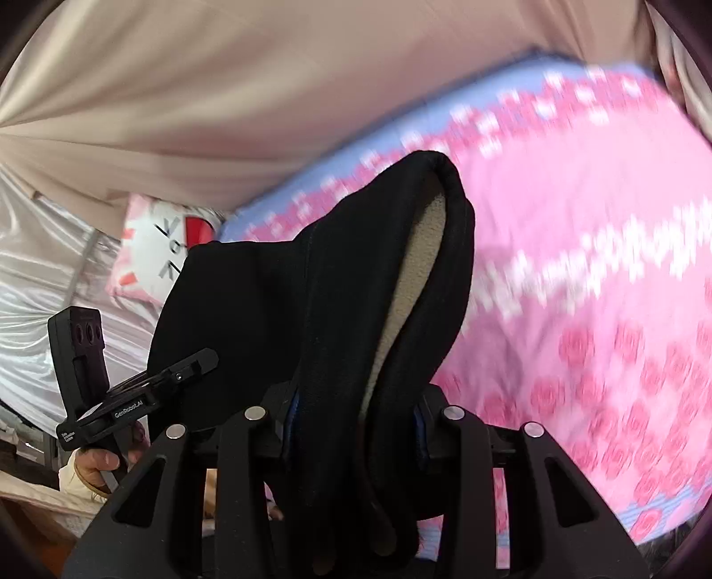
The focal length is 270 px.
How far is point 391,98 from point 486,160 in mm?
208

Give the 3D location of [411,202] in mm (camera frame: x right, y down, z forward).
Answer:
(18, -28, 84)

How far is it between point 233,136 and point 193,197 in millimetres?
330

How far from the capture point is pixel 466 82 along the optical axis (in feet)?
1.211

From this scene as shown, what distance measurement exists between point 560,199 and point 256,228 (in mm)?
672

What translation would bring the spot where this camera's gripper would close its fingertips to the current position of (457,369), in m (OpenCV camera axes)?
(0.100, 0.041, 0.119)

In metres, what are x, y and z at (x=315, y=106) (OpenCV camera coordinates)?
(-0.067, -0.311, 0.384)

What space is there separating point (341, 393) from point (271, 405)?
0.097ft

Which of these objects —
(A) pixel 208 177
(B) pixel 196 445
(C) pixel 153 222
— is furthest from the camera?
(C) pixel 153 222

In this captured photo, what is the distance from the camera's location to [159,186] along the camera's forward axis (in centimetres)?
59.3

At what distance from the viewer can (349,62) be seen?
0.981 feet

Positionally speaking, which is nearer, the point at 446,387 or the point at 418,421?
the point at 418,421

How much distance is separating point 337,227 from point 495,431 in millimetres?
96

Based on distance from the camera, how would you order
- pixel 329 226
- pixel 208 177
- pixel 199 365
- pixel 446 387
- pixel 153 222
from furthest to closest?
pixel 153 222 > pixel 208 177 > pixel 446 387 > pixel 199 365 > pixel 329 226

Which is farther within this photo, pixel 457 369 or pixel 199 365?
pixel 457 369

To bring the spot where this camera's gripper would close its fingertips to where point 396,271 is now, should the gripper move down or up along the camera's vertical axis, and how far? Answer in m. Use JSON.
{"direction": "up", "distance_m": 0.042}

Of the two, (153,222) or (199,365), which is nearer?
(199,365)

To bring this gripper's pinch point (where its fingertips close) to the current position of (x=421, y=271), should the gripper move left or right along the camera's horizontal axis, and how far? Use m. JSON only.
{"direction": "right", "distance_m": 0.020}

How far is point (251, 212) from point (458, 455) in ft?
2.674

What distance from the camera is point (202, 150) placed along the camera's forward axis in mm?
474

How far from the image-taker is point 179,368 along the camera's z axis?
17.4 centimetres

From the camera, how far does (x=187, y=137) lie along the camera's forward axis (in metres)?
0.412

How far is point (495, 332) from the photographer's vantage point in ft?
0.783

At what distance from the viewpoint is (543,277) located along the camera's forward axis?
225 mm

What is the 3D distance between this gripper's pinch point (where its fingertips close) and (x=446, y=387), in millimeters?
160

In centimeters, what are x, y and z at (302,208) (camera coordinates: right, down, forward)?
(-11.3, -17.7, 56.4)

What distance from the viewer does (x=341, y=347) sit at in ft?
0.279
